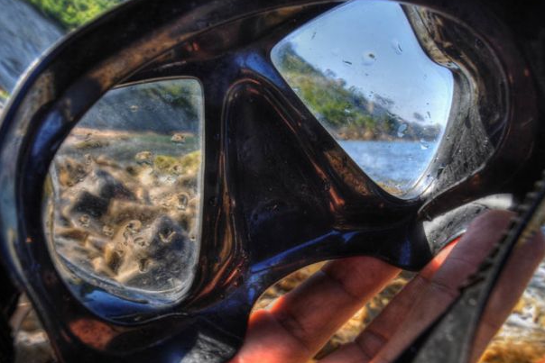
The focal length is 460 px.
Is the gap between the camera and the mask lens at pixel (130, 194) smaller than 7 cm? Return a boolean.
false

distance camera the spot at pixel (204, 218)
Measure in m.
Maybe 0.136 m.

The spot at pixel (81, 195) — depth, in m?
Somewhere near 0.121 m.

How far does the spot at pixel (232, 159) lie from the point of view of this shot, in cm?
About 13.6 cm from the camera.

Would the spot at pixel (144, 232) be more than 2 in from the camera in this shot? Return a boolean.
true

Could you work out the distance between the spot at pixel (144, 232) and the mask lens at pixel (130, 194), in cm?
Estimated: 1.2 cm.

